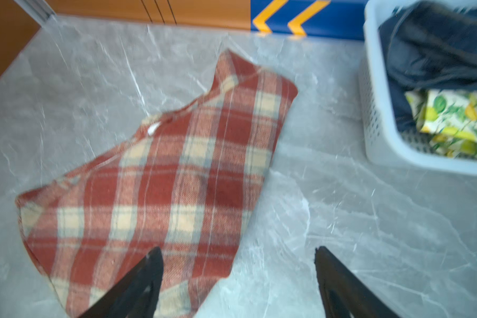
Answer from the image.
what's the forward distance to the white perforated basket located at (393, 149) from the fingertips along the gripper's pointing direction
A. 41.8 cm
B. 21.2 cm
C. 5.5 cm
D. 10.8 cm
D
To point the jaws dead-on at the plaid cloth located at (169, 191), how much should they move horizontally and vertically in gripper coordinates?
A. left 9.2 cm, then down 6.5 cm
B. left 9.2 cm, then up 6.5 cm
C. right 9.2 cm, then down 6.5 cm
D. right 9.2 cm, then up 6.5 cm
A
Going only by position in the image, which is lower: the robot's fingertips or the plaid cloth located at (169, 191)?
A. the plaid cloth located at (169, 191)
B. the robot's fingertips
B
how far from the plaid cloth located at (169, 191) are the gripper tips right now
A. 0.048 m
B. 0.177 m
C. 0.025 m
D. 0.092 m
B
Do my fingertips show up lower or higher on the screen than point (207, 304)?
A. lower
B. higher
B
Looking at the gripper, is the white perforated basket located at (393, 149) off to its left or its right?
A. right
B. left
A
